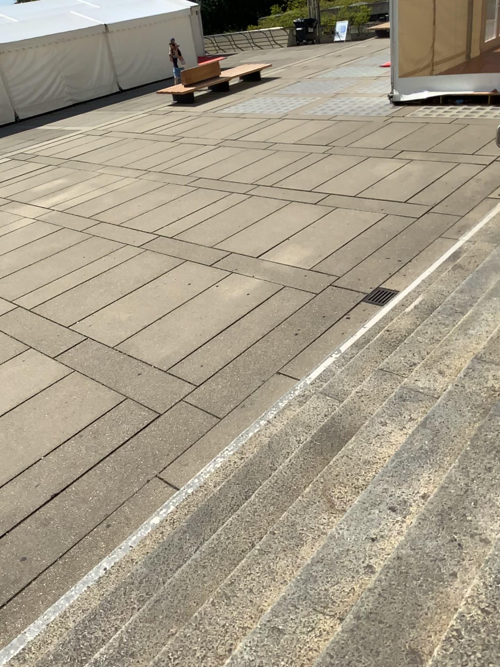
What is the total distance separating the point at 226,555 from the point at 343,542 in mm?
607

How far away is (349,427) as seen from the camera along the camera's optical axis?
314cm

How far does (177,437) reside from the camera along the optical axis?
3912mm

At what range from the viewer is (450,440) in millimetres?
2461

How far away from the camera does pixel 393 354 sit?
12.4 feet

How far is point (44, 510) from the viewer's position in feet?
11.4

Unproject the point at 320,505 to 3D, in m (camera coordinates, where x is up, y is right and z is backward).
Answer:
(-0.83, 0.33, -2.55)

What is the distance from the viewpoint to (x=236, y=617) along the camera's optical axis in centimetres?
211

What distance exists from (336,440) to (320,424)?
30cm

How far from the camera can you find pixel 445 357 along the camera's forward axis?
335 centimetres

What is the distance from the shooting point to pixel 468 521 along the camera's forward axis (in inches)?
78.5

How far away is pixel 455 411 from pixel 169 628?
1.62m

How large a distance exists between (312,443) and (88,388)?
7.19 feet

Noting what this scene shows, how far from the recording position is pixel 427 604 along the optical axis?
5.81 feet

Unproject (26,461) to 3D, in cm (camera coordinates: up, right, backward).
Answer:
(-95, -157, -389)

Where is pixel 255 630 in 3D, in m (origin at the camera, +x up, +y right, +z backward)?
(-1.09, 0.02, -1.97)

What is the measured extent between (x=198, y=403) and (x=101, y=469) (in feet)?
2.84

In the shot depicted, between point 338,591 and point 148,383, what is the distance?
114 inches
